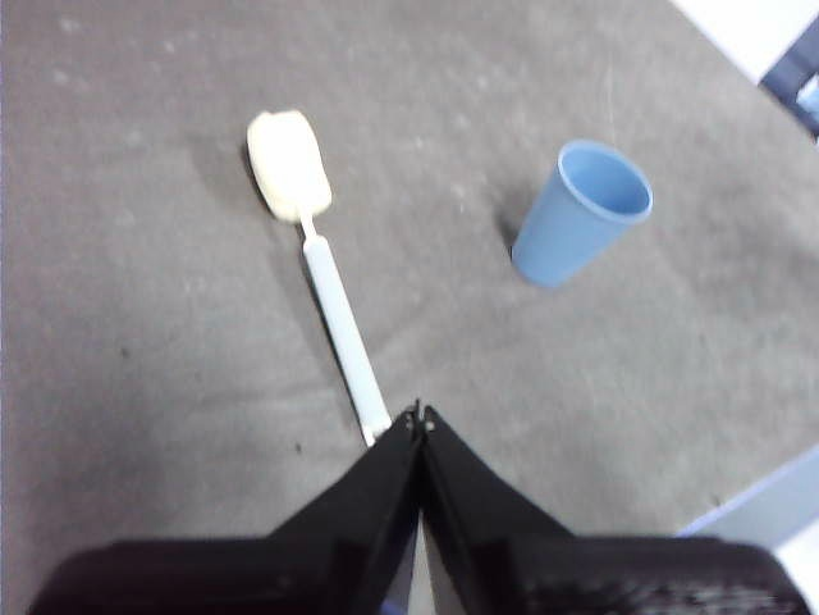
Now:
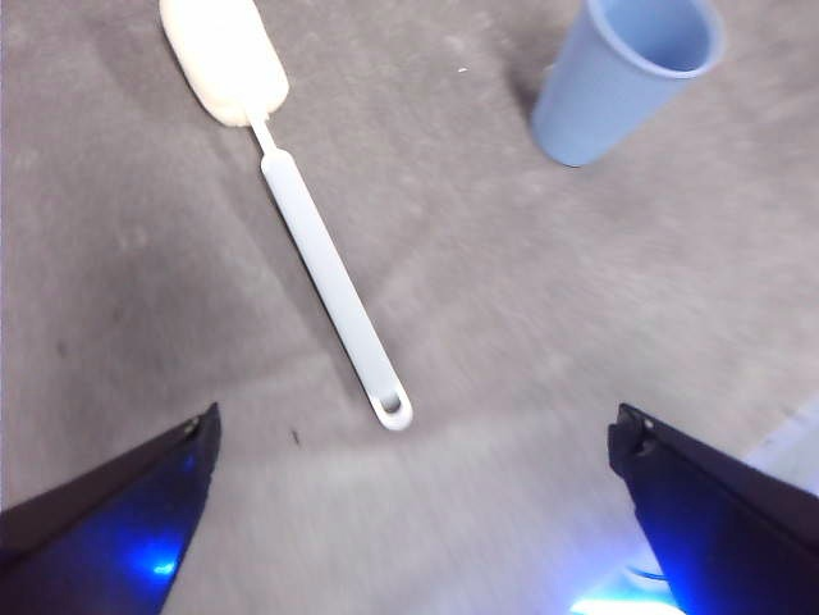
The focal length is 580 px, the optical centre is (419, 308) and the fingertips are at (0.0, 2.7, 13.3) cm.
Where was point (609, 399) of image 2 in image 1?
[559, 462]
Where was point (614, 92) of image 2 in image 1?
[574, 228]
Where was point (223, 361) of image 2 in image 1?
[249, 383]
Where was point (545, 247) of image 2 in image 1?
[515, 341]
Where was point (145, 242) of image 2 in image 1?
[203, 289]
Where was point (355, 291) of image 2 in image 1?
[363, 346]
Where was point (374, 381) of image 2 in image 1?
[368, 415]
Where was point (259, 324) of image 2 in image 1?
[281, 360]
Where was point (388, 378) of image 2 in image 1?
[380, 415]
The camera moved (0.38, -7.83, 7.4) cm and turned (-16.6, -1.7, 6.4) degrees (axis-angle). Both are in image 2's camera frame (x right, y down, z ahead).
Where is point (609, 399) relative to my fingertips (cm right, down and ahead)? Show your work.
In image 1: (559, 462)
Lens distortion: small
With the camera's turn undone = (559, 462) rotated by (16.6, 1.7, -6.4) degrees = (580, 274)
Disparity in y = 274 - 399 = -125 px
Pixels from centre = 274 - 308 = -34 px
Depth = (focal length × move down - pixels from centre × move ahead) / disparity = (580 × (-7.83) - (-34) × 7.4) / (-125) = (-4541.4 - (-251.6)) / (-125) = -4289.8 / (-125) = 34.3 cm
Right of the camera = (x - centre x) × depth / focal length = (609 - 419) × 34.3 / 580 = 11.2 cm
Down from the camera = (y - centre y) × depth / focal length = (399 - 308) × 34.3 / 580 = 5.4 cm
Offset = (right, down, depth) - fingertips = (11.2, 5.4, 34.3) - (0.0, 2.7, 13.3) = (11.2, 2.7, 21.0) cm
Is that point where the fingertips would close? no
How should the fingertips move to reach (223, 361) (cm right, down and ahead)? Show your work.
In image 1: (249, 383)
Lens distortion: small
With the camera's turn undone = (249, 383) rotated by (16.6, 1.7, -6.4) degrees = (267, 232)
Disparity in y = 232 - 361 = -129 px
Pixels from centre = 232 - 308 = -76 px
Depth = (focal length × move down - pixels from centre × move ahead) / disparity = (580 × (-7.83) - (-76) × 7.4) / (-129) = (-4541.4 - (-562.4)) / (-129) = -3979 / (-129) = 30.8 cm
Right of the camera = (x - centre x) × depth / focal length = (223 - 419) × 30.8 / 580 = -10.4 cm
Down from the camera = (y - centre y) × depth / focal length = (361 - 308) × 30.8 / 580 = 2.8 cm
Offset = (right, down, depth) - fingertips = (-10.4, 2.8, 30.8) - (0.0, 2.7, 13.3) = (-10.4, 0.1, 17.5) cm
Is that point where the fingertips would close? no
